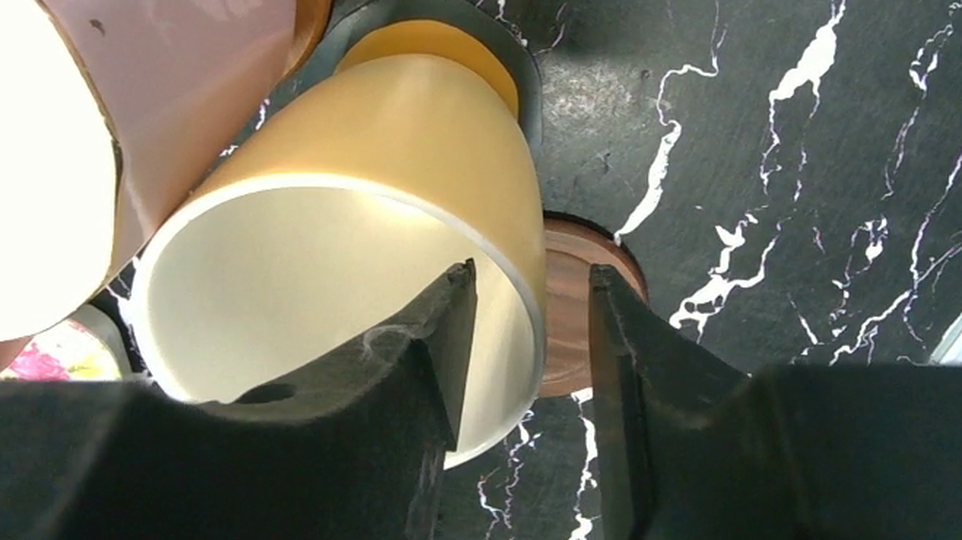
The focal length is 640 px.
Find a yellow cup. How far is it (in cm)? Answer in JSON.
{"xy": [377, 187], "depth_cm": 10.9}
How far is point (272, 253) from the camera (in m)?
0.154
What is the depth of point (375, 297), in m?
0.177
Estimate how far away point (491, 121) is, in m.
0.153
